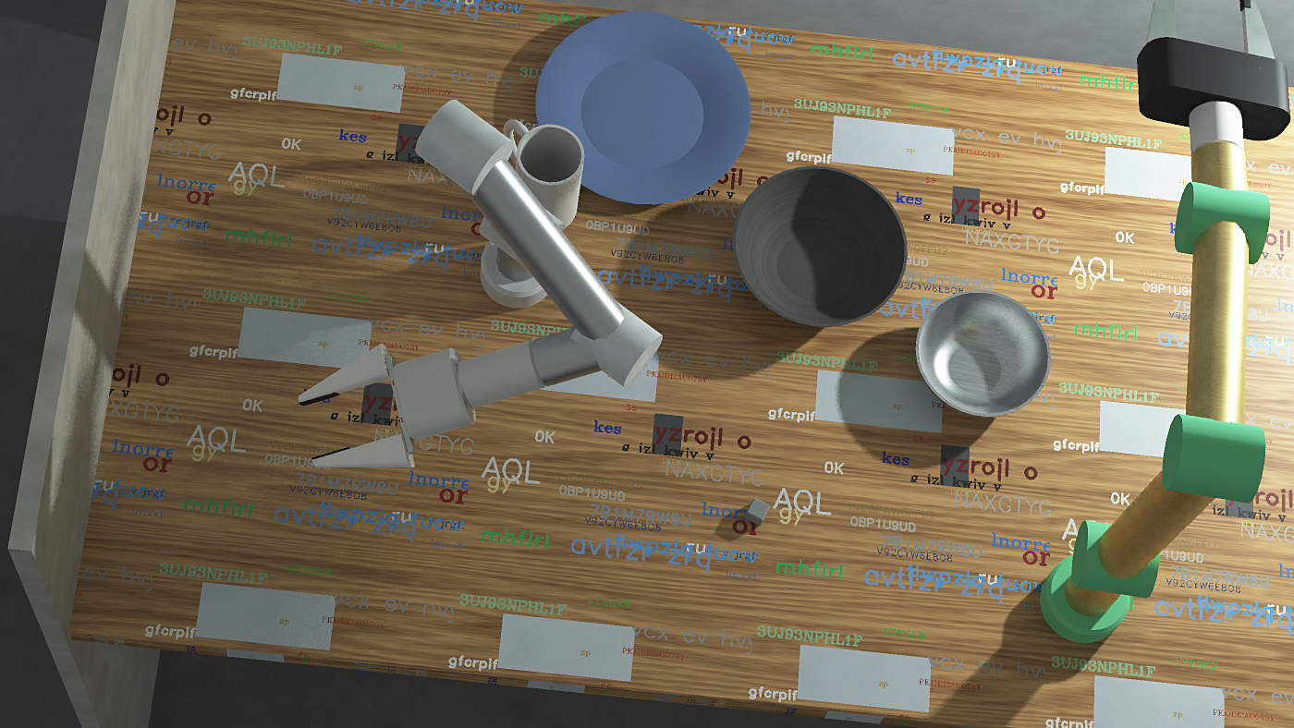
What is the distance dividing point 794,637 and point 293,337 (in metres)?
0.57

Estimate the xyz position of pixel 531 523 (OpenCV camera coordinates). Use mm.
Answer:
(-111, 154, 2643)

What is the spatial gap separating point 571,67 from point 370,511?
518mm

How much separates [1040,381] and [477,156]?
710mm

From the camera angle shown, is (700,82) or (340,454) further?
(700,82)

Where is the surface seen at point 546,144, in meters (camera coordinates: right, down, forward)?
(-0.099, -0.217, 2.712)

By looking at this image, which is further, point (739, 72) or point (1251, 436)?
point (739, 72)

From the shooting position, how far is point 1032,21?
329.9 cm

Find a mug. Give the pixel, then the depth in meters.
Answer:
(549, 165), 2.756 meters

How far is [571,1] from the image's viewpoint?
3.35 metres

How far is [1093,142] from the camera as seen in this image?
9.357 feet

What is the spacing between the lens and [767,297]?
2731mm

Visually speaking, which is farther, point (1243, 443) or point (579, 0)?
point (579, 0)

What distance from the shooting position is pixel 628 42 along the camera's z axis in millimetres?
2838

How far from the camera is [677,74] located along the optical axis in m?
2.83

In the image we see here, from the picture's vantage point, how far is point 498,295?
2704 millimetres

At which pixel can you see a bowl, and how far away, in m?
(820, 246), 2.776 m

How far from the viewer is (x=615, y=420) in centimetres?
269.0

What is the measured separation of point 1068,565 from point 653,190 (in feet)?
1.84
